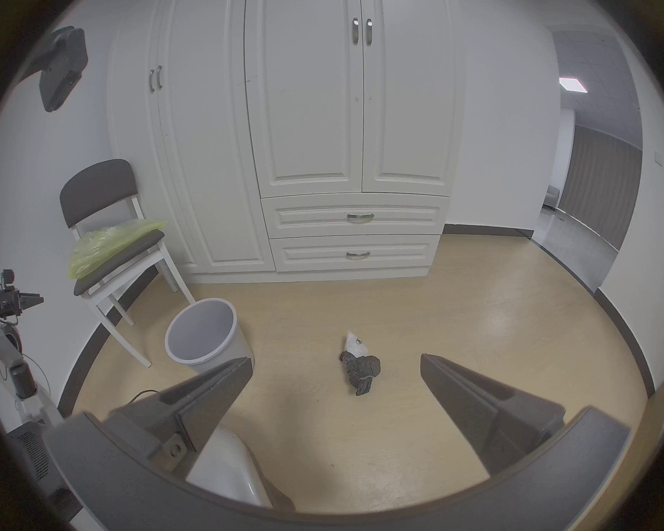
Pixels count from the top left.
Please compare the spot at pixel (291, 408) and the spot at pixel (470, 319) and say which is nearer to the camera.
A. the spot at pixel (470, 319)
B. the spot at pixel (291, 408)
B.
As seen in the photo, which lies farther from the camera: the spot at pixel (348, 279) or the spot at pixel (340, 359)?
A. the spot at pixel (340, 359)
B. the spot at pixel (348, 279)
B.
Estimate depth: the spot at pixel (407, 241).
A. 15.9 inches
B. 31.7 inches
B.
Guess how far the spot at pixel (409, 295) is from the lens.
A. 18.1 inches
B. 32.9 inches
B.
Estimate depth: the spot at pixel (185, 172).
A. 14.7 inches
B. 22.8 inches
B.
